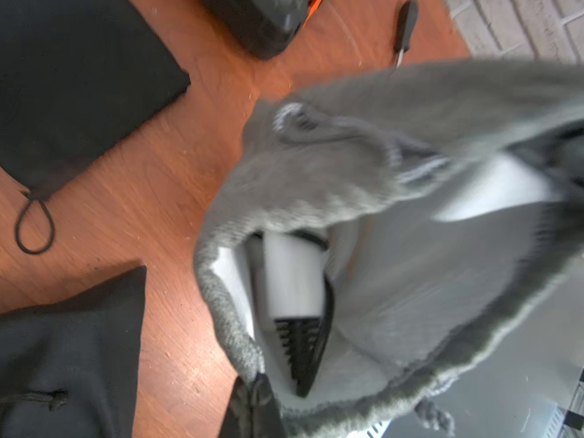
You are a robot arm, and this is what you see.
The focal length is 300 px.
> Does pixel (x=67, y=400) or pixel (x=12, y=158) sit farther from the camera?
pixel (x=12, y=158)
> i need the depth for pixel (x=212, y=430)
336 mm
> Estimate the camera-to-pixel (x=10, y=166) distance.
248 mm
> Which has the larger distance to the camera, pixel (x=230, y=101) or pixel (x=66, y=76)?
pixel (x=230, y=101)
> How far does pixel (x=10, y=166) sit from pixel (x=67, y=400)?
206 mm
